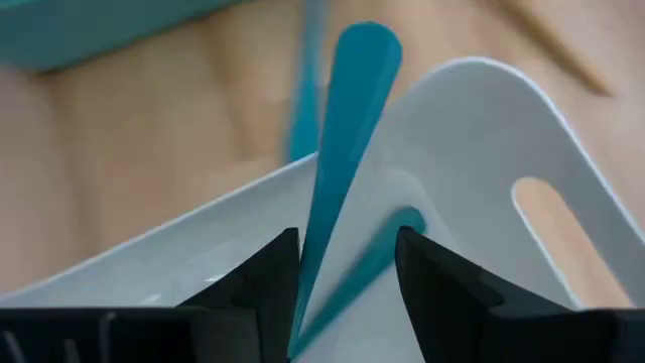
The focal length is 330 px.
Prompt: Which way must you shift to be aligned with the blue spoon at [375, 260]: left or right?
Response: Right

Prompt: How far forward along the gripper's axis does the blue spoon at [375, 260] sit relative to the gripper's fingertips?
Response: Approximately 1.3 inches

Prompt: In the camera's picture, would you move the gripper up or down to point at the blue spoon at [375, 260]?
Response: Down

